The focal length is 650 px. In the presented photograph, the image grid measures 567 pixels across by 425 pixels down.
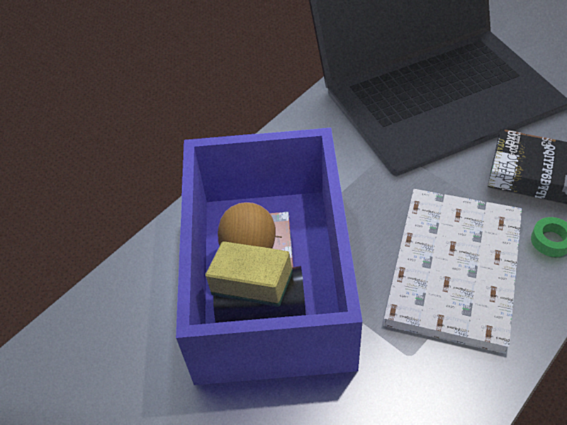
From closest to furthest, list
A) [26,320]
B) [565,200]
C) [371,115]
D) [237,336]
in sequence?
[237,336]
[565,200]
[371,115]
[26,320]

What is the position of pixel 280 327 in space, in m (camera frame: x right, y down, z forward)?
(-0.003, 0.123, 0.695)

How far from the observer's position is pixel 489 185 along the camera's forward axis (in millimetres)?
955

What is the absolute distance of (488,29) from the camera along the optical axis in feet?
3.840

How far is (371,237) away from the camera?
2.990ft

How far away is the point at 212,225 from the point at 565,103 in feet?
1.961

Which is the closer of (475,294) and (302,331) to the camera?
(302,331)

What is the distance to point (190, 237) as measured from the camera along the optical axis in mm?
777

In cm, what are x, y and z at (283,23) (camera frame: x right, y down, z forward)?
(0.2, -80.3, 276.4)

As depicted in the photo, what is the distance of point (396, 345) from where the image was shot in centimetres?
80.6

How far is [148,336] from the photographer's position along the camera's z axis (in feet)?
2.729

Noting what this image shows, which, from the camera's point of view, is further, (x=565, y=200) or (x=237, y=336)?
(x=565, y=200)

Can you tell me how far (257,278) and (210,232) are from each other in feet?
0.703

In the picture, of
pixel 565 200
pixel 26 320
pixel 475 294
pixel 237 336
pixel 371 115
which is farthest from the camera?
pixel 26 320

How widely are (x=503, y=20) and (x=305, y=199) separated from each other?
56.4cm

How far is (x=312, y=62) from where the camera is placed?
8.498ft

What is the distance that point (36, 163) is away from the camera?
7.603ft

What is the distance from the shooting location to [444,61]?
112.5cm

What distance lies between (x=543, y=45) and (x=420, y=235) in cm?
50.8

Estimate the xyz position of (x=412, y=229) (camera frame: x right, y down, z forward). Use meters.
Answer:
(0.177, 0.023, 0.893)

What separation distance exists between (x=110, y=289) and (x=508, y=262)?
531mm

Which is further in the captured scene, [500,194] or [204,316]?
[500,194]

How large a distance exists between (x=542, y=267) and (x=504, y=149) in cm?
18.9
